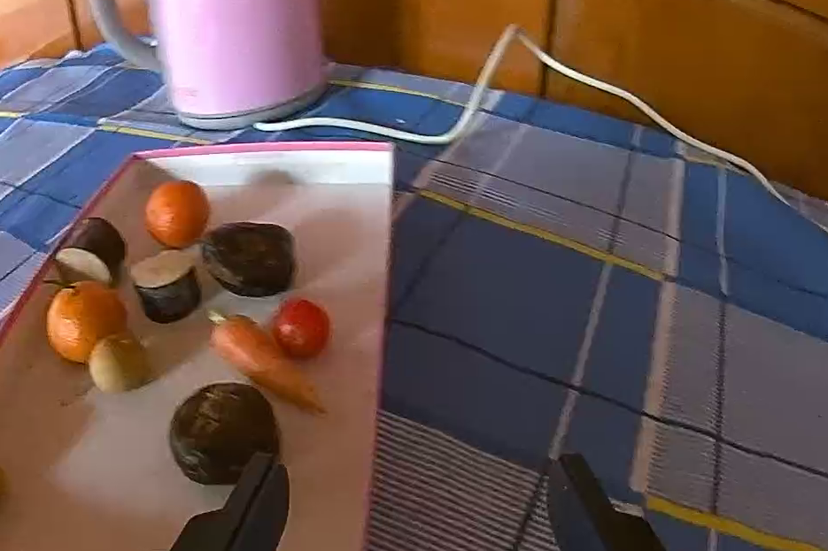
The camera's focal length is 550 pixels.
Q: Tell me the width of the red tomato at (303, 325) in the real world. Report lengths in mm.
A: 25 mm
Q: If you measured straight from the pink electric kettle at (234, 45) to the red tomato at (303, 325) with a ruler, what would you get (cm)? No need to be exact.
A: 28 cm
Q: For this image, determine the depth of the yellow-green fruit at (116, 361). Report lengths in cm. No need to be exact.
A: 21 cm
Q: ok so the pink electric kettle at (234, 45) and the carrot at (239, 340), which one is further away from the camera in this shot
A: the pink electric kettle
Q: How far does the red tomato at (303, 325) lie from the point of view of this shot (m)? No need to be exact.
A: 0.23 m
